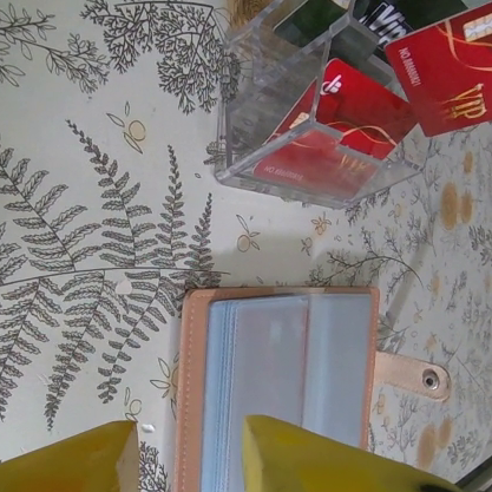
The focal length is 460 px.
What advance is still needed to bring the fingertips level with the red card seen at (473, 59)? 3.9 inches
I'm aiming for the red card seen at (473, 59): left or right from here? right
